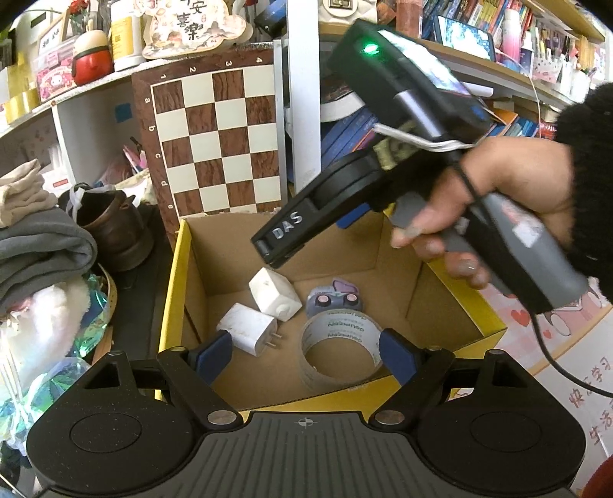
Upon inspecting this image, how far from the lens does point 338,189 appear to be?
13.3 centimetres

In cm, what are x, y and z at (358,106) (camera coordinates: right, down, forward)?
(8.2, -25.2, 39.9)

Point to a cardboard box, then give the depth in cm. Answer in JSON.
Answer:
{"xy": [174, 292], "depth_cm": 20.6}

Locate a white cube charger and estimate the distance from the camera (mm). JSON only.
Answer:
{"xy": [274, 293], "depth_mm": 298}

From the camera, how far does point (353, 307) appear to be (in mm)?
299

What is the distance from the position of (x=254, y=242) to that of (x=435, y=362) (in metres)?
0.115

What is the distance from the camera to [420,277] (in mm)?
276

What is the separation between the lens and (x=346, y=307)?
11.64 inches

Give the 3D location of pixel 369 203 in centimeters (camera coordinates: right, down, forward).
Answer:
(3.5, -3.5, 15.8)

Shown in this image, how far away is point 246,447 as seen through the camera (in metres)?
0.049

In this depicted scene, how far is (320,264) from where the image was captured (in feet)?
1.193

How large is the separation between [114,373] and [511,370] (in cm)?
13.3

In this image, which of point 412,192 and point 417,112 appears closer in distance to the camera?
point 417,112

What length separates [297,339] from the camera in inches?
12.02

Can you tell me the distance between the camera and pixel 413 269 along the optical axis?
28.9cm

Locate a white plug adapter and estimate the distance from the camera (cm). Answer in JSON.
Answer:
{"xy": [246, 333], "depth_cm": 27.9}

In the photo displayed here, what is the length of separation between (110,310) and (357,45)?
1.116ft

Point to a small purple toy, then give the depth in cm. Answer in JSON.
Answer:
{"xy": [334, 300], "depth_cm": 29.5}

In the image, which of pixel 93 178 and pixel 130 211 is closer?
pixel 130 211

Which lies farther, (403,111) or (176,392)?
(403,111)

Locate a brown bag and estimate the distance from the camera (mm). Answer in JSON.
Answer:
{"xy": [111, 229], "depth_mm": 280}

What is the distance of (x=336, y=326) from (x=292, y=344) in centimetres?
5.2
